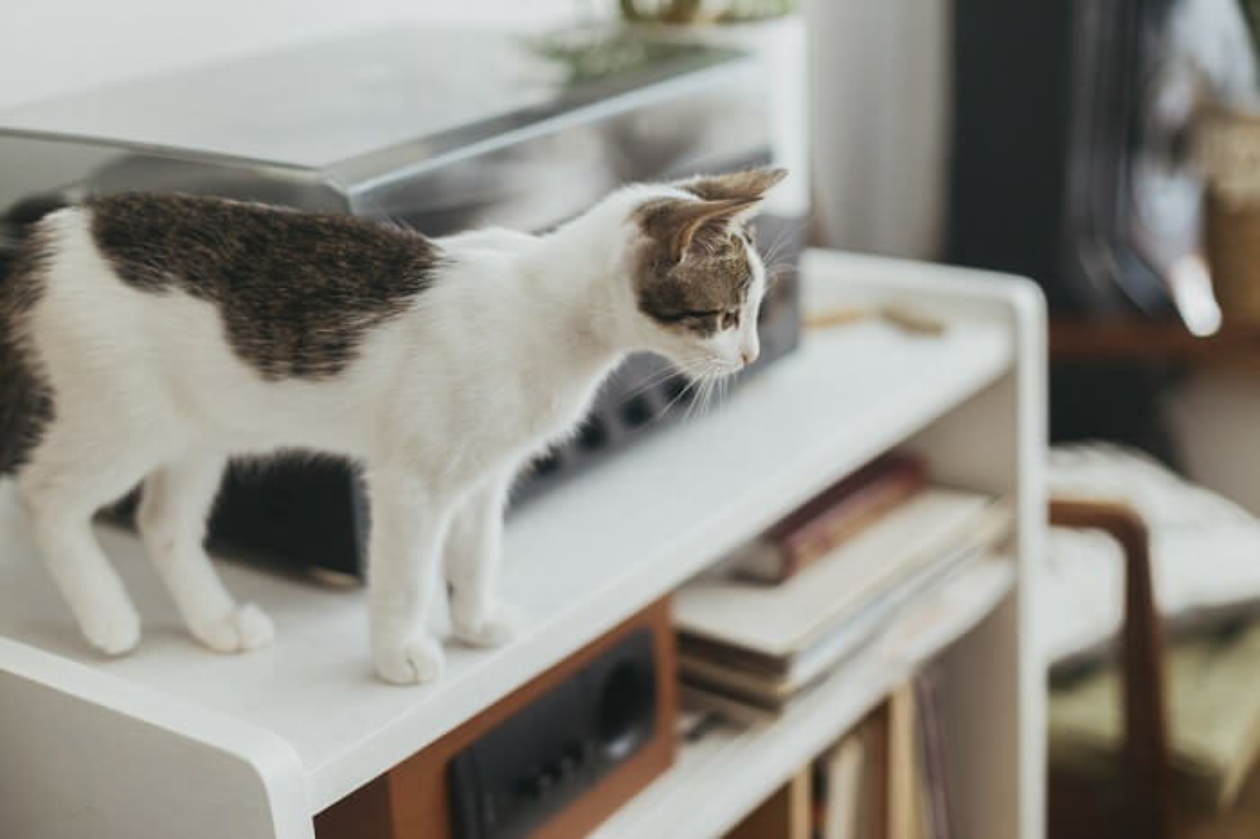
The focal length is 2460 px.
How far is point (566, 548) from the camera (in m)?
1.674
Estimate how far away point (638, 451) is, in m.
1.828
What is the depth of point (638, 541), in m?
1.669
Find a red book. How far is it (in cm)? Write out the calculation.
Pixel: (832, 517)
Edges: (740, 573), (922, 461)
Size in the image = sqrt((922 - 740)**2 + (573 - 461)**2) = 214 px
Real size ~ 17.0 cm
Depth = focal length * real size / size in the image = 2460 * 17.0 / 214 = 195.4 cm
